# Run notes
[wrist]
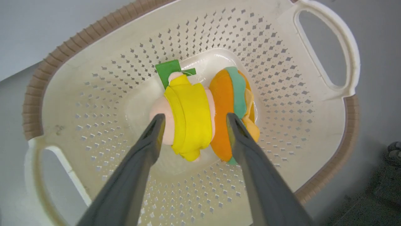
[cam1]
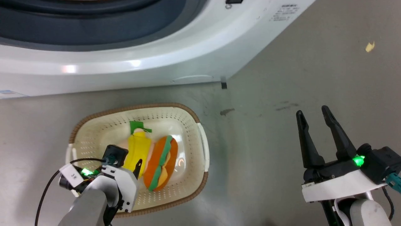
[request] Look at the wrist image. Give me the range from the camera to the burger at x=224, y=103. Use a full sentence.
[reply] From where the picture was taken, the burger at x=224, y=103 is about 21.7 centimetres away.
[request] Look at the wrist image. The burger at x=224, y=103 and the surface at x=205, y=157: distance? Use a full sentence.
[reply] The segment joining the burger at x=224, y=103 and the surface at x=205, y=157 has a length of 12.2 centimetres.
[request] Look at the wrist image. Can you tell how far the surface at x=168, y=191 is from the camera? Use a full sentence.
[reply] The depth of the surface at x=168, y=191 is 23.9 centimetres.
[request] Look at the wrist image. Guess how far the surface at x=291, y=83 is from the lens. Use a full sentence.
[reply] The distance between the lens and the surface at x=291, y=83 is 22.3 centimetres.
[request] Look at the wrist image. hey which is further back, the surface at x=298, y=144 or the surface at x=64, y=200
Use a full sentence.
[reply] From the camera's viewpoint, the farther of the surface at x=298, y=144 and the surface at x=64, y=200 is the surface at x=64, y=200.
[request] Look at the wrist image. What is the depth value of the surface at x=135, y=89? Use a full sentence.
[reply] From the lens, the surface at x=135, y=89 is about 26.6 centimetres away.
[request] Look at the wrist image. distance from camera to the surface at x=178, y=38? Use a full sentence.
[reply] The image puts the surface at x=178, y=38 at a depth of 20.7 centimetres.
